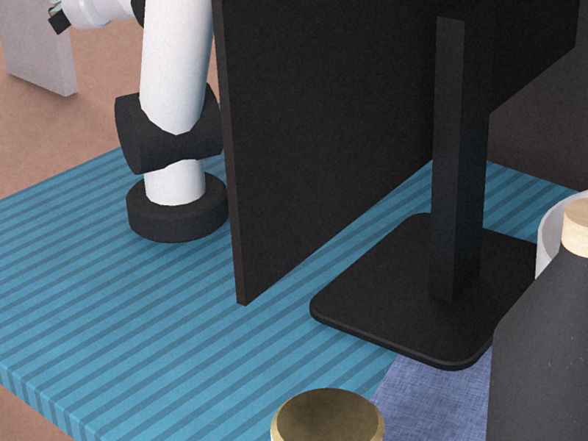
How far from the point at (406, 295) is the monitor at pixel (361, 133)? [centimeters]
23.3
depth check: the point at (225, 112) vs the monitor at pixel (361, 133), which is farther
monitor at pixel (361, 133)
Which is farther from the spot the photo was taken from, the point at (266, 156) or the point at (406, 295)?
point at (406, 295)
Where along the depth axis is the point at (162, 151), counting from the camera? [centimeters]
102.3
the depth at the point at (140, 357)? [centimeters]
90.7
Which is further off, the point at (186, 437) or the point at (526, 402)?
point at (186, 437)
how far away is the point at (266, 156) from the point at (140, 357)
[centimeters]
30.6
